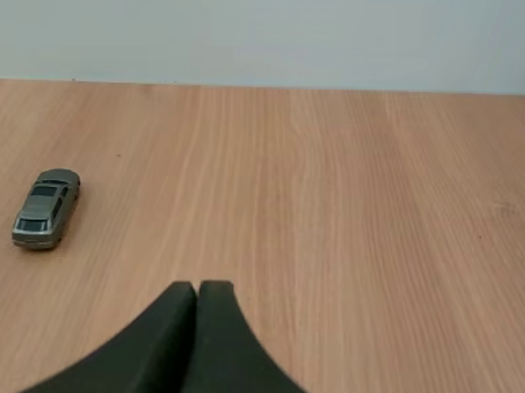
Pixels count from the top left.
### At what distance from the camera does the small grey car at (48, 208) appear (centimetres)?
It's roughly 31.0 centimetres from the lens.

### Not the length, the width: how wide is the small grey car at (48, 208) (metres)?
I'd estimate 0.027 metres.

